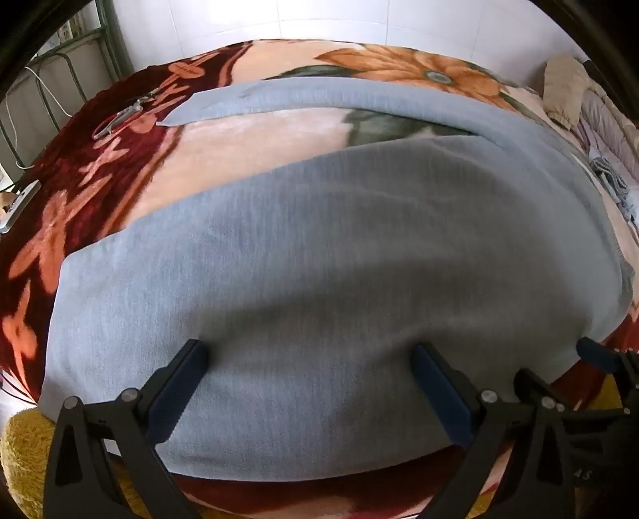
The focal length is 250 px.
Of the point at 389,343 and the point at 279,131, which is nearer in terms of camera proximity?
the point at 389,343

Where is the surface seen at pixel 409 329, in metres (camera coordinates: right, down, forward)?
(0.044, 0.026, 0.101)

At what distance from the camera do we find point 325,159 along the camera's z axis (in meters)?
0.136

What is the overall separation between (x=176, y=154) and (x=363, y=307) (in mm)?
201

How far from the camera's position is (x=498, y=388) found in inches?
3.35

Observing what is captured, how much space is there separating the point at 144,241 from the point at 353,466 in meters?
0.164

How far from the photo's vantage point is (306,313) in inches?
4.15

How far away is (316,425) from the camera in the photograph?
88mm

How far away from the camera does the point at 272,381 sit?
95 mm

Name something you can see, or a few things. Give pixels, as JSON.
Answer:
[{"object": "floral blanket", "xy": [100, 192]}]

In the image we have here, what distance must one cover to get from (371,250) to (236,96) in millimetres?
277

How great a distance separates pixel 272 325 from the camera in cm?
10.4

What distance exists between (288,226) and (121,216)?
5.43 inches

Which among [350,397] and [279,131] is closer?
[350,397]

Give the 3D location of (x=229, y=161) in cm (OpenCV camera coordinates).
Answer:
(-6.0, -8.1, 16.0)

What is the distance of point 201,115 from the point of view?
0.225 metres

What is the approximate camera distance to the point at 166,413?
0.064m

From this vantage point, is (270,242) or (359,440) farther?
(270,242)
